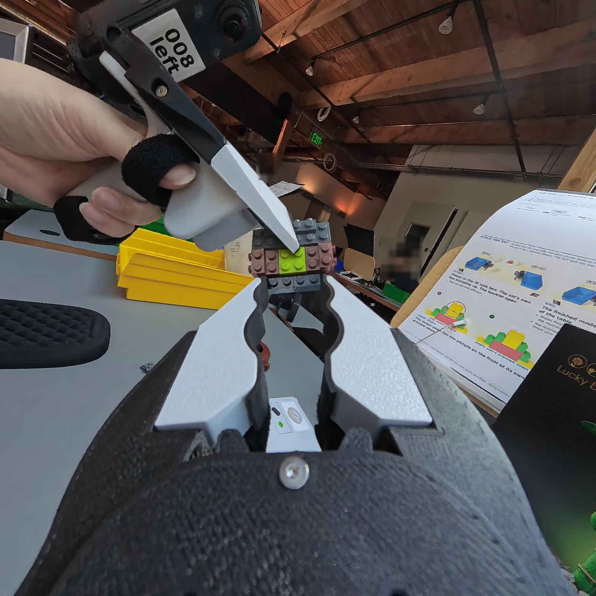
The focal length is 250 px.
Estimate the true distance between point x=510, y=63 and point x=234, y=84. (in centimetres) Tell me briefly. The Euclidean distance from point x=510, y=63 to point x=234, y=84 measures 398 cm.
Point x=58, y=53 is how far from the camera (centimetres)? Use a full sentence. Seen from the camera, point x=58, y=53 lies at a depth of 412 cm.
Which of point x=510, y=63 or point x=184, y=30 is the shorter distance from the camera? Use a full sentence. Comparing point x=510, y=63 and point x=184, y=30, the smaller distance from the camera belongs to point x=184, y=30.
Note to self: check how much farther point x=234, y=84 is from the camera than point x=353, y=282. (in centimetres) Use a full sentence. The depth of point x=234, y=84 exceeds that of point x=353, y=282 by 221 cm.
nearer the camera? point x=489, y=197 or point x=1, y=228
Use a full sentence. When point x=489, y=197 and point x=1, y=228 are compared by distance to the camera, the closer is point x=1, y=228.
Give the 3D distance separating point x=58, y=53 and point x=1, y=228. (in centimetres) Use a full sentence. The real-world distance between point x=58, y=53 and point x=1, y=228 is approximately 589 cm.
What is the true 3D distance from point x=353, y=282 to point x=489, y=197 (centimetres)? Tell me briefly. From point x=353, y=282 to point x=489, y=197 it is 356 cm.
